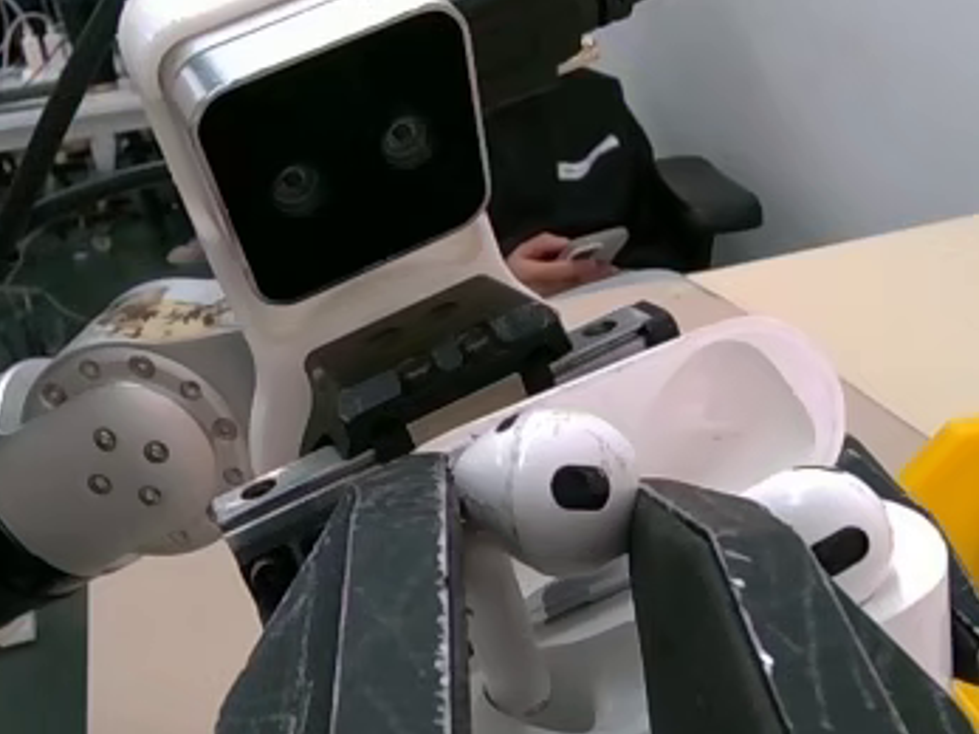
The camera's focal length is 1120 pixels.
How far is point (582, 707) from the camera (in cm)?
11.6
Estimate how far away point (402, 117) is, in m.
0.16
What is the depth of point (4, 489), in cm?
26.2
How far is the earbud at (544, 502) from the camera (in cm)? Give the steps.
Actual size ≈ 1.4 cm
Edges: (544, 410), (544, 571)
Size in pixels = 571 − 410 = 161 px
Distance from the camera = focal length × actual size / size in pixels = 1120 × 1.4 / 161 = 9.7 cm
